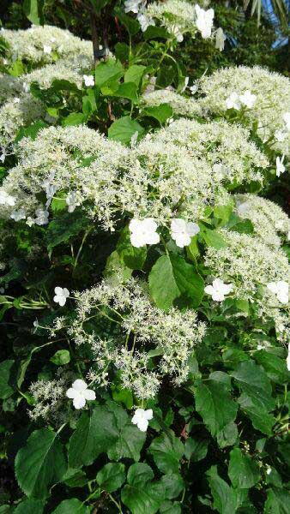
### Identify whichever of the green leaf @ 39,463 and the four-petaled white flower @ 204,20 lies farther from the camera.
four-petaled white flower

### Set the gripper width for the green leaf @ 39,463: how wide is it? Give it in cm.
5.6

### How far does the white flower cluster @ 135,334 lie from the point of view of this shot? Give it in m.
0.739

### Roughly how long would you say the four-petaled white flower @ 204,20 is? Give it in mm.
44

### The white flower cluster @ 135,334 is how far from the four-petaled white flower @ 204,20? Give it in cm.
43.9

